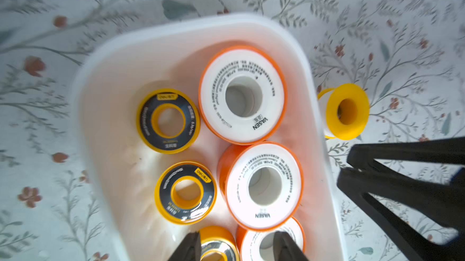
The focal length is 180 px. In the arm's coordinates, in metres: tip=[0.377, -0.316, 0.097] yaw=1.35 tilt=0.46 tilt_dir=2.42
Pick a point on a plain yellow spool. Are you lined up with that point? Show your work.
Plain yellow spool: pixel (348, 101)
Where the gripper would land: (230, 210)
Offset right in the image ≈ 0.135 m
Offset up in the image ≈ 0.084 m
Image right, in the arm's axes = (cos(yaw), sin(yaw)) = (cos(1.35), sin(1.35)) = (0.219, 0.976)
Image up, in the arm's axes = (-sin(yaw), cos(yaw)) = (-0.976, 0.219)
Move = offset right × image right + offset up × image up = 0.135 × (0.219, 0.976) + 0.084 × (-0.976, 0.219) = (-0.052, 0.150) m
Target = tip + move = (0.377, -0.316) + (-0.052, 0.150) = (0.325, -0.166) m
Distance to move = √((-0.052)² + 0.150²) = 0.159 m
Lined up (within 0.02 m)? 0.159 ≥ 0.02, so no
